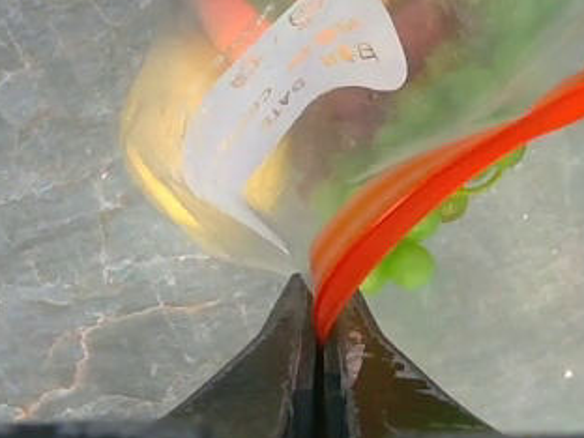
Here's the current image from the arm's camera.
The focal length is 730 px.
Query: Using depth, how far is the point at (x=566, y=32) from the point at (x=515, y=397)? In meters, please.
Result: ~0.201 m
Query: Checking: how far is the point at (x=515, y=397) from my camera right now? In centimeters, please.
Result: 40.7 cm from the camera.
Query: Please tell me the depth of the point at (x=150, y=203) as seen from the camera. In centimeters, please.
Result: 38.6 cm.
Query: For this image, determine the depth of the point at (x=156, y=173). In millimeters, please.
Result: I'd say 377 mm.
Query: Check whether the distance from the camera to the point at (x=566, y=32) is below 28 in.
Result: Yes
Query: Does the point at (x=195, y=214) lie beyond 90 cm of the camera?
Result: No
